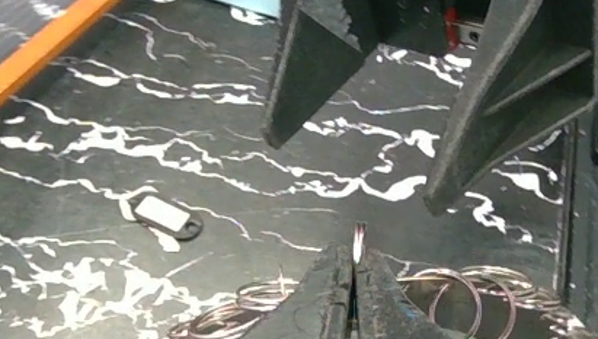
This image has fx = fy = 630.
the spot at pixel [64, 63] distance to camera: 0.487 meters.
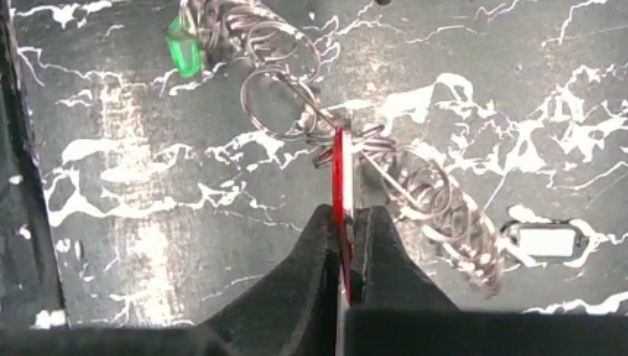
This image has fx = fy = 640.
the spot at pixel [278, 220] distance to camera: 0.326 meters.
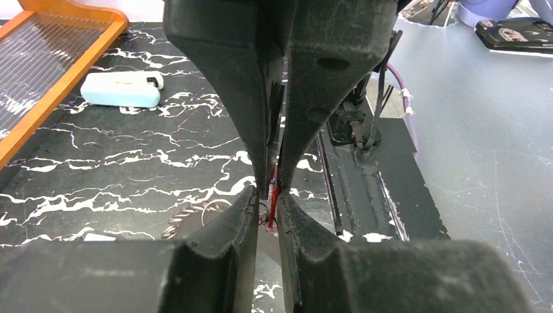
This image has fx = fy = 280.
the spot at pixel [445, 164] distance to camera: 0.371 meters.
